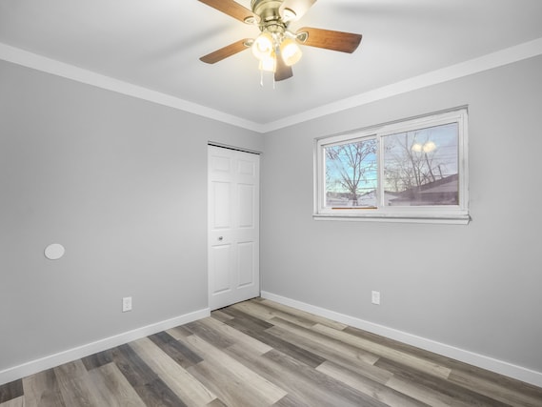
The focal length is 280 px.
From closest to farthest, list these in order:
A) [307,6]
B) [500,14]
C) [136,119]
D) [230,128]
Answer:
[307,6]
[500,14]
[136,119]
[230,128]

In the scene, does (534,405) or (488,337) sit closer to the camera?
(534,405)

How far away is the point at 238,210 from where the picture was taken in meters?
3.72

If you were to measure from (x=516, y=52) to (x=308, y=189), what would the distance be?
213cm

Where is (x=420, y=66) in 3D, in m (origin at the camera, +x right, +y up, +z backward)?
(1.28, 1.17, -2.39)

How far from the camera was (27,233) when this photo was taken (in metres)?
2.08

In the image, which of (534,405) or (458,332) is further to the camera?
(458,332)

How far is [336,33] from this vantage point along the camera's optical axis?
1.49 metres

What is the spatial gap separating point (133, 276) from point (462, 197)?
308cm

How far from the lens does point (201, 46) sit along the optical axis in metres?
2.05

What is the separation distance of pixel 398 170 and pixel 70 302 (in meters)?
3.22

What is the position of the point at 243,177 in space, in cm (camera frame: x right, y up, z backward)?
(-38, 35, -379)

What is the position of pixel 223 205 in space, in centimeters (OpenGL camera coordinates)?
(-62, -2, -356)

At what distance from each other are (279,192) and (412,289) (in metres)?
1.91

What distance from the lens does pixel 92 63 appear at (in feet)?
7.51

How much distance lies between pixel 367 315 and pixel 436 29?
254cm

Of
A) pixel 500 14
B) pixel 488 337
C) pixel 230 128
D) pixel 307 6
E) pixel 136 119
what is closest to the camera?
pixel 307 6

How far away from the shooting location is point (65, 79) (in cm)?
228

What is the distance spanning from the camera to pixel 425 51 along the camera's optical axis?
2.18 metres

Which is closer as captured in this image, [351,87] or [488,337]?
[488,337]

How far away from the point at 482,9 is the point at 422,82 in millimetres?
833

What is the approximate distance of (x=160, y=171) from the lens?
2876mm

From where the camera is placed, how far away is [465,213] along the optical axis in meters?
2.35
